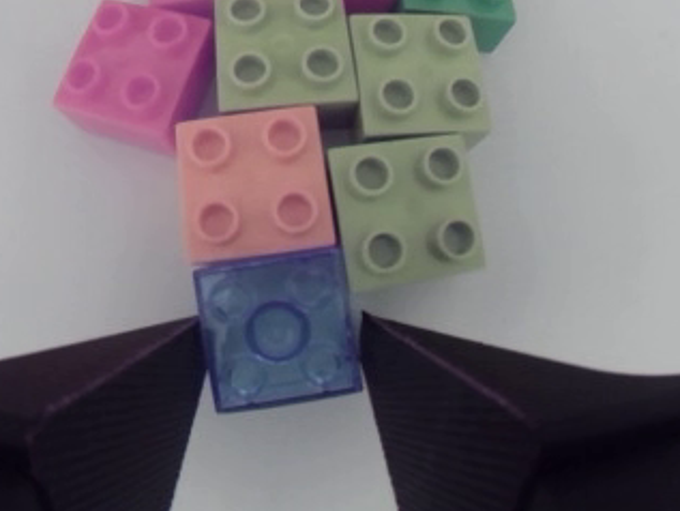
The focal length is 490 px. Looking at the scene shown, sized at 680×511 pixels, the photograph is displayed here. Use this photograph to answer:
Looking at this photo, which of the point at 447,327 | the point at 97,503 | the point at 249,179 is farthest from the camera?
the point at 447,327

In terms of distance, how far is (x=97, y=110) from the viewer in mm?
97

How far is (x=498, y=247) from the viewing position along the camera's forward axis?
0.125 meters

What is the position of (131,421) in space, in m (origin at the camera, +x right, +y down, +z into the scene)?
(-0.036, 0.030, 0.077)

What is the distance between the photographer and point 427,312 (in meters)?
0.121

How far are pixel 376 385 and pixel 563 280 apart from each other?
0.059 metres

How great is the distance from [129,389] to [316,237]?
0.048 m

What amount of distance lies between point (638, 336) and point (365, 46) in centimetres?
11.5

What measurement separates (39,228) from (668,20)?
22.5 centimetres

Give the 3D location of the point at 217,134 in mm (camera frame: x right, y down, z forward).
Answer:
(-26, -26, 100)

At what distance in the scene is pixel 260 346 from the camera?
0.372 ft

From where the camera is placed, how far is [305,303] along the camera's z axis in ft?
0.357

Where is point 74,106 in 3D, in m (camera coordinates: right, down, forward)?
(-0.061, -0.033, 0.097)

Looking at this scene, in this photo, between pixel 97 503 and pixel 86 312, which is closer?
pixel 97 503

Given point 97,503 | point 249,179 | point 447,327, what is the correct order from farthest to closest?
point 447,327
point 249,179
point 97,503

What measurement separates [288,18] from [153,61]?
0.033 m

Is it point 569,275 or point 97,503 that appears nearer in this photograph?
point 97,503

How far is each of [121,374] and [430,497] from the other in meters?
0.061

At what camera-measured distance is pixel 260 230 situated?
0.100m

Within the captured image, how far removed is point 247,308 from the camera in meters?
0.110

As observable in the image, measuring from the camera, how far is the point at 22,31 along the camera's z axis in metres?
0.115

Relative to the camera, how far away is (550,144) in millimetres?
129

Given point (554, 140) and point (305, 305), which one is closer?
point (305, 305)
